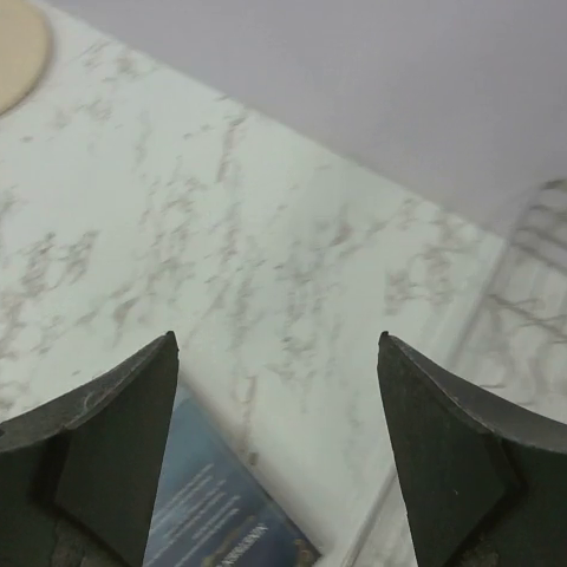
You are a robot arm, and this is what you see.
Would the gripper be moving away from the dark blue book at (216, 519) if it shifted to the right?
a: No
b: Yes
b
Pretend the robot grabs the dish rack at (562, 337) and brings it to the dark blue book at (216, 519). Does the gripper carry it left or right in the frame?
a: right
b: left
b
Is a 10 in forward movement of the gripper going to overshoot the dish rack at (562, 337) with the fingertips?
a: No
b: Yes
b
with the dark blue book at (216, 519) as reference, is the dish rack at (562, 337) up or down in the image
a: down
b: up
b
